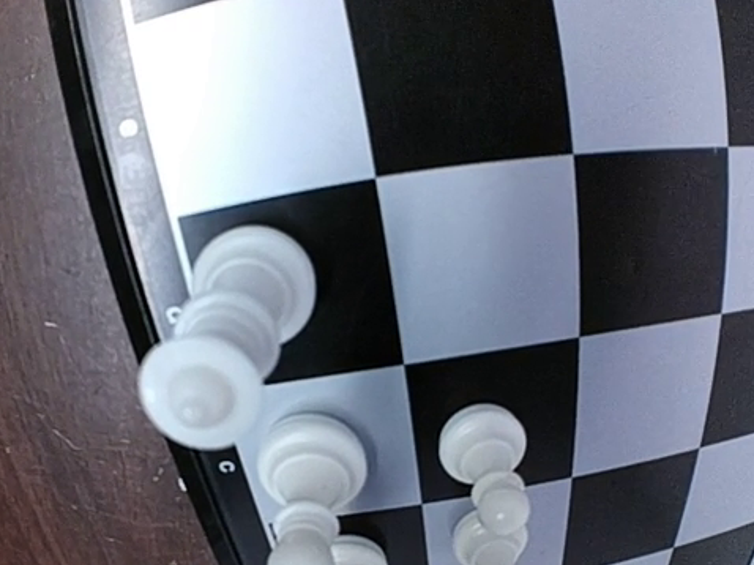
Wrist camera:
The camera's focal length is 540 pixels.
The board at pixel (554,190) lies at roughly 8 centimetres from the camera.
When the white chessman at pixel (250,305) and the small white pawn at pixel (313,461) are compared by camera distance, the farther is the small white pawn.
